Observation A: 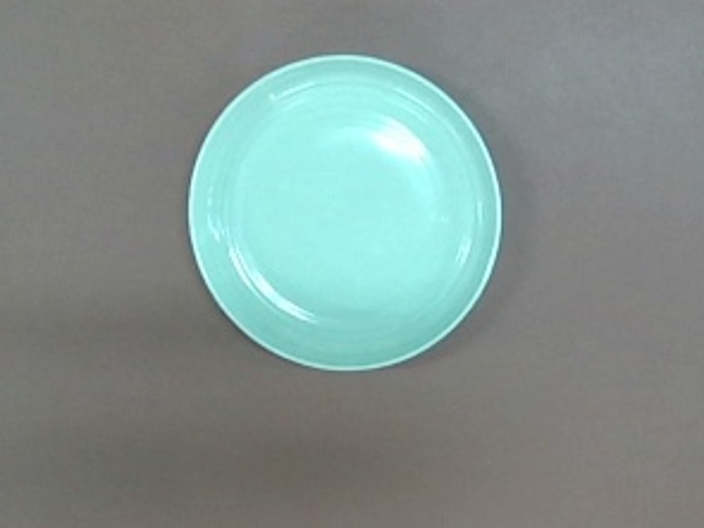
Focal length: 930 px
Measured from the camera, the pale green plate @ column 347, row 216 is 61.2 centimetres away.
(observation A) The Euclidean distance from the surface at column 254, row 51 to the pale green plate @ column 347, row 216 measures 12.0 centimetres.
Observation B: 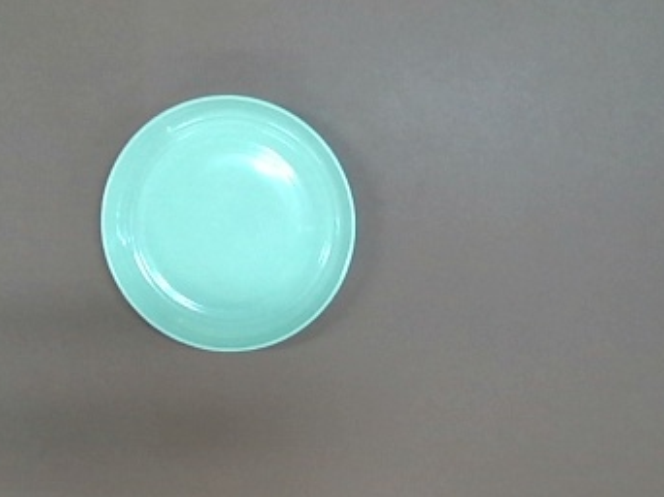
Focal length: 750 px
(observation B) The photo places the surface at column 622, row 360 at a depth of 62.8 centimetres.
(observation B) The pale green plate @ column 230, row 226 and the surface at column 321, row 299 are 9.5 centimetres apart.
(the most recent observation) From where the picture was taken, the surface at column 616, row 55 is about 60.8 centimetres away.
